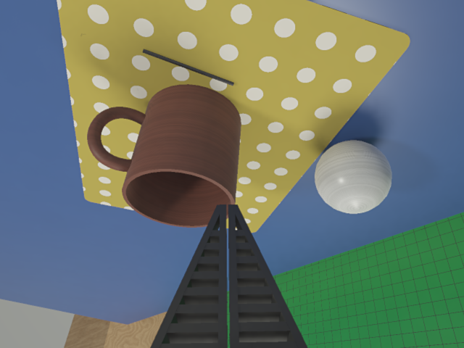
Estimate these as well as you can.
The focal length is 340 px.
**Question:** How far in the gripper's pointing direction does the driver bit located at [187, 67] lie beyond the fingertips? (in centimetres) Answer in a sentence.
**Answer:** Projected onto the approach axis, the distance from the fingertips to the driver bit located at [187, 67] comes to 15.8 cm.

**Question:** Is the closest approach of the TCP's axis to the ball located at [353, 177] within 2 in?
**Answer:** no

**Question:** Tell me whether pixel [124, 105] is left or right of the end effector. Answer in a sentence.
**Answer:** To bring the tool in line with pixel [124, 105], nudge it left.

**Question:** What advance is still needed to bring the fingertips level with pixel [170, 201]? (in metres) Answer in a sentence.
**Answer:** Only counting the approach direction, pixel [170, 201] is forward of the fingertip plane by 0.116 m.

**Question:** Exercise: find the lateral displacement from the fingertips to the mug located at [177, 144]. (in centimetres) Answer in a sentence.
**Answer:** The lateral move that lines the hand up with the mug located at [177, 144] is 3.5 cm to the left.

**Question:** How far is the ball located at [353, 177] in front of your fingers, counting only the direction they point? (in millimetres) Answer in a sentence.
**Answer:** The remaining forward travel before the fingers are even with the ball located at [353, 177] is 108 mm.

